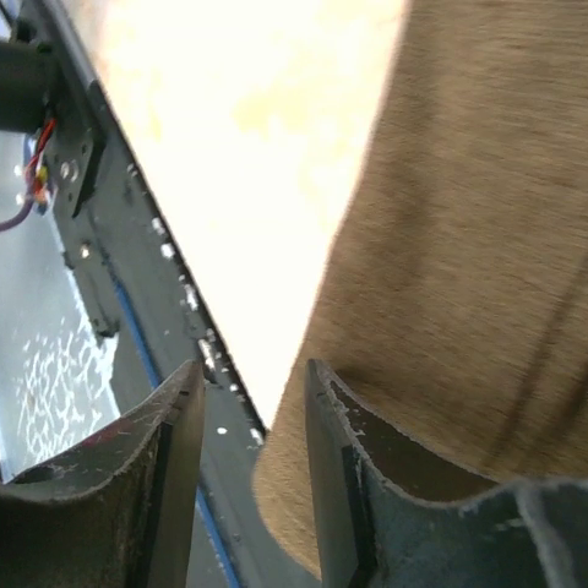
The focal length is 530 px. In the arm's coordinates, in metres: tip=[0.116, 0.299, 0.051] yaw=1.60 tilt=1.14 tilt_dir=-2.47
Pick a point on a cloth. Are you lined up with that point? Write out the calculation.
Cloth: at (548, 321)
Going straight down, the gripper lands at: (348, 357)
Gap right in the image ≈ 0.064 m
Gap up in the image ≈ 0.017 m
Image right, in the arm's axes = (cos(yaw), sin(yaw)) = (cos(1.60), sin(1.60)) = (-0.029, 1.000)
Image up, in the arm's axes = (-sin(yaw), cos(yaw)) = (-1.000, -0.029)
Move = gap right × image right + gap up × image up = 0.064 × (-0.029, 1.000) + 0.017 × (-1.000, -0.029) = (-0.019, 0.064) m
Goal = tip + move = (0.116, 0.299) + (-0.019, 0.064) = (0.097, 0.363) m
Length of the move = √((-0.019)² + 0.064²) = 0.067 m
Lined up (within 0.02 m)? 0.067 ≥ 0.02, so no
